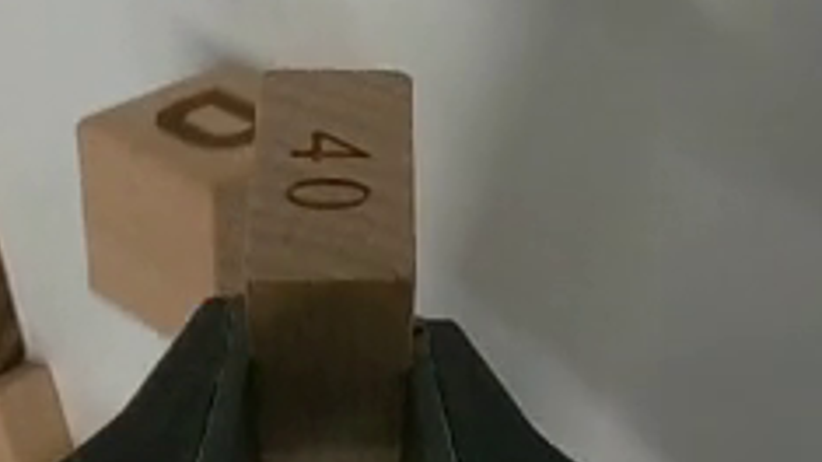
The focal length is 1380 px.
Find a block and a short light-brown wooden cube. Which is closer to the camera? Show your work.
Block: at (330, 190), depth ~ 12.4 cm
Short light-brown wooden cube: at (166, 162), depth ~ 18.7 cm
Compare the depths: 12.4 < 18.7
Closer: block
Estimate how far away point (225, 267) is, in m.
0.187
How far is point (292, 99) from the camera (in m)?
0.131
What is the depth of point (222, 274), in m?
0.187
